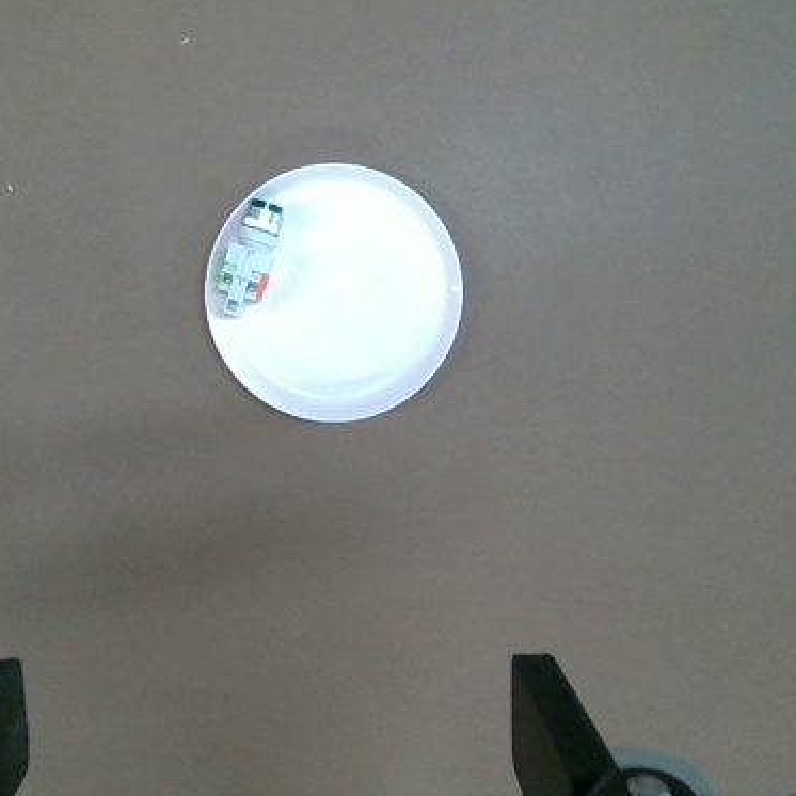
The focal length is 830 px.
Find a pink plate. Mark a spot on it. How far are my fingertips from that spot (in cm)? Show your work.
Where the fingertips would meet: pixel (268, 673), depth ≈ 16.4 cm
Pink plate: pixel (361, 316), depth ≈ 60.8 cm
Forward = object depth − fingertip depth = 60.8 − 16.4 = 44.4 cm
Right of the fingertips ≈ 3.9 cm
Down from the fingertips ≈ -10.1 cm
Distance = √(forward² + right² + down²) = √(44.4² + 3.9² + (-10.1)²) = 45.7 cm
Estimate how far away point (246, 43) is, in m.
0.591
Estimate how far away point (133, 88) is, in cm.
59.6
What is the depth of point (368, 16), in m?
0.588
